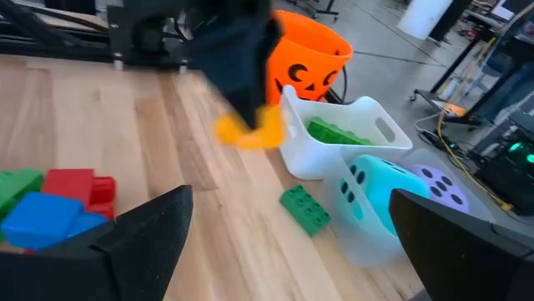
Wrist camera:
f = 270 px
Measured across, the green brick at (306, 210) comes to 3.5 cm.
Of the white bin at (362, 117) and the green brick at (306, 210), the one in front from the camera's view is the green brick.
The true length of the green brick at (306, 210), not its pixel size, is 6.4 cm.
